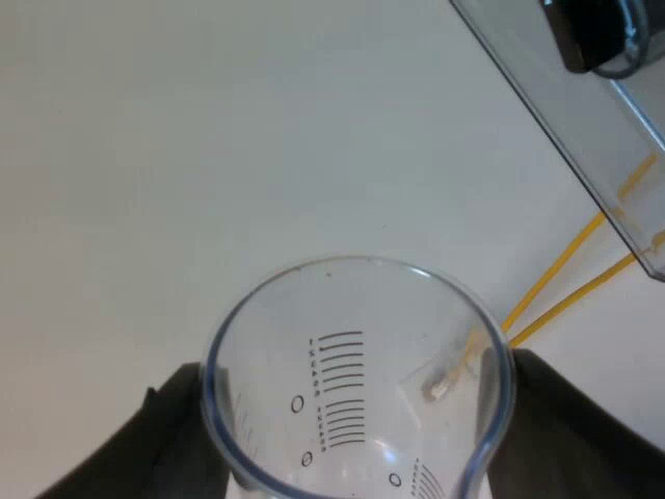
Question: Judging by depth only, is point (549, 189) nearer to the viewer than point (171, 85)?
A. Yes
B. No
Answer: B. No

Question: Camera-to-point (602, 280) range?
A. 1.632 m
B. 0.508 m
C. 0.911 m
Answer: C. 0.911 m

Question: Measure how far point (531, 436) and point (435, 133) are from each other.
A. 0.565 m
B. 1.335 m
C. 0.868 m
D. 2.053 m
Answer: C. 0.868 m

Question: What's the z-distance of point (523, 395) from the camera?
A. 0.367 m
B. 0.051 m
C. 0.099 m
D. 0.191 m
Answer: C. 0.099 m

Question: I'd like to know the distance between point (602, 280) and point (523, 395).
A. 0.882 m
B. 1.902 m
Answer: A. 0.882 m

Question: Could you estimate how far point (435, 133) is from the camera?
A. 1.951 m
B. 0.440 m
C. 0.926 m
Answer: C. 0.926 m

